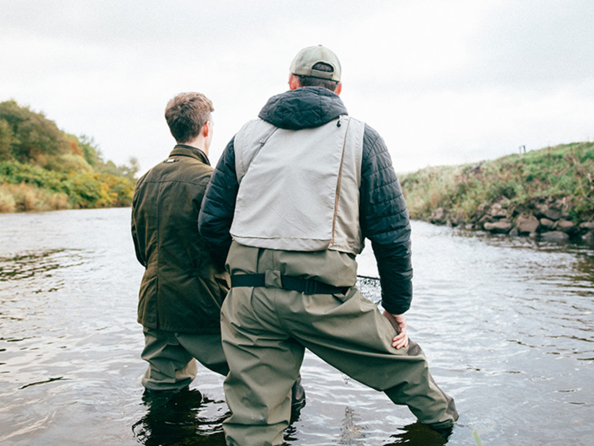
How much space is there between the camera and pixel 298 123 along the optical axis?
2.20 metres

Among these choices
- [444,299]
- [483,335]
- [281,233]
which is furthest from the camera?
[444,299]

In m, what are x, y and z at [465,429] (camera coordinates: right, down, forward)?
(1.05, 1.28, 2.93)

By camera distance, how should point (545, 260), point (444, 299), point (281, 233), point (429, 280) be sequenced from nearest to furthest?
point (281, 233) → point (444, 299) → point (429, 280) → point (545, 260)

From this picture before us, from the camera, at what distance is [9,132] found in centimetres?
5496

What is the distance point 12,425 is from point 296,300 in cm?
220

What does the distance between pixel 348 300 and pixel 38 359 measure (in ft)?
11.3

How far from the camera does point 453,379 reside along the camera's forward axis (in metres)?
3.82

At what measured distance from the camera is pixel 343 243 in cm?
221

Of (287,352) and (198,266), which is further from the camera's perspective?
(198,266)

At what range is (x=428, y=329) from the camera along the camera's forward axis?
5.33 m

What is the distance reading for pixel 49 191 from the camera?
44.5 metres

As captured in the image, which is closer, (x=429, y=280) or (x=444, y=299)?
(x=444, y=299)

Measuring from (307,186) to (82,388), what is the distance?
2.67 meters

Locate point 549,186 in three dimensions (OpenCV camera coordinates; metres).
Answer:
(9.47, -1.38, 17.64)

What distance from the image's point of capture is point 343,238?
86.9 inches

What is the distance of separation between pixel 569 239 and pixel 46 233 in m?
18.0

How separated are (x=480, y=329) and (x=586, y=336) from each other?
3.36 feet

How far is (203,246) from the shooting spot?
2990 millimetres

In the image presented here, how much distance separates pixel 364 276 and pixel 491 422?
126cm

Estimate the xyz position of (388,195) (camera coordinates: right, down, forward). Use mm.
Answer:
(432, -128, 2236)

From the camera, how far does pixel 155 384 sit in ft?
10.8

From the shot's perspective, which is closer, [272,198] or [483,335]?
[272,198]
